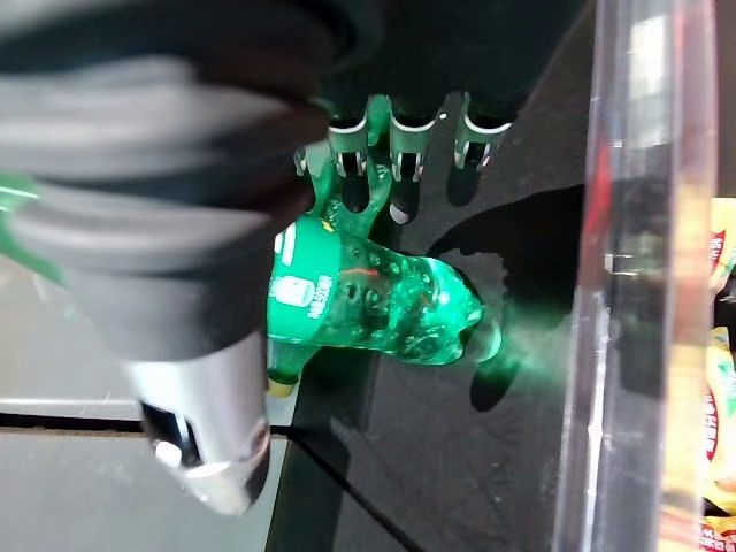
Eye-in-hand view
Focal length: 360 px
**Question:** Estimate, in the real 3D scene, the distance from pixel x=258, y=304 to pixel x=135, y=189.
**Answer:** 1.1 in.

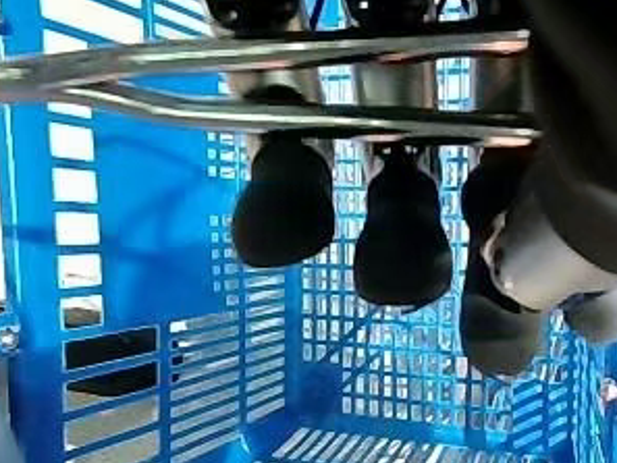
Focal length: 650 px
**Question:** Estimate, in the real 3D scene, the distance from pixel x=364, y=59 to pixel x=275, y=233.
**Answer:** 1.4 in.

